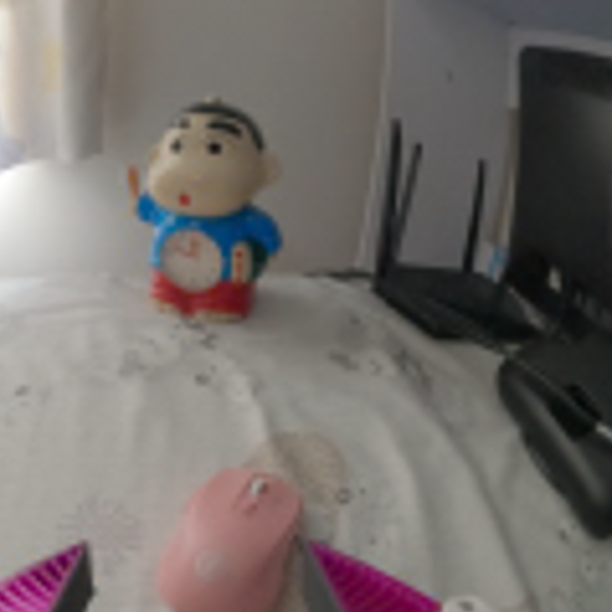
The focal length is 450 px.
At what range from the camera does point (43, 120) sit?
1.912 ft

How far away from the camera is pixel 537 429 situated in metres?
0.359

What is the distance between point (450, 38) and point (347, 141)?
0.309 m

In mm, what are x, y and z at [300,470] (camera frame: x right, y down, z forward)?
(-1, 113, 298)

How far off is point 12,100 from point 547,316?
817 mm

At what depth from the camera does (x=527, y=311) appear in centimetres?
59.9

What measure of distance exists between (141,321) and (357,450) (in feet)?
0.833

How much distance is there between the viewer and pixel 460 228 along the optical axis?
2.820 ft

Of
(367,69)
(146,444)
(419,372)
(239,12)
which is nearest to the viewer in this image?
(146,444)

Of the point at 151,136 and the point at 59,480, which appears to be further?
the point at 151,136

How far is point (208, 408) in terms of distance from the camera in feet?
1.110

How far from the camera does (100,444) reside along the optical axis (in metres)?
0.280

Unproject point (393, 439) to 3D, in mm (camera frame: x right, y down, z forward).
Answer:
(73, 103, 344)

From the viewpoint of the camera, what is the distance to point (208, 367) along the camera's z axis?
1.267 ft

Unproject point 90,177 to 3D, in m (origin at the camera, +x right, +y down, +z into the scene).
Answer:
(-0.349, -0.231, 0.679)

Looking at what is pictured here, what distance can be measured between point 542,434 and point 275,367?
25.7cm

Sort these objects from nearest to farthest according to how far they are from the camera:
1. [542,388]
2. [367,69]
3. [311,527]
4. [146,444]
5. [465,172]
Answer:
[311,527], [146,444], [542,388], [367,69], [465,172]

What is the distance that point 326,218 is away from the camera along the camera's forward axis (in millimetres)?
814

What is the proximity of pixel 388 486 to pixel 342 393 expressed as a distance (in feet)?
0.353

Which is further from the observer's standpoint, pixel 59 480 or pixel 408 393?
pixel 408 393

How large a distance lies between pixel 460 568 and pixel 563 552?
0.355 feet

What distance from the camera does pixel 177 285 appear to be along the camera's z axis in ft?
1.483
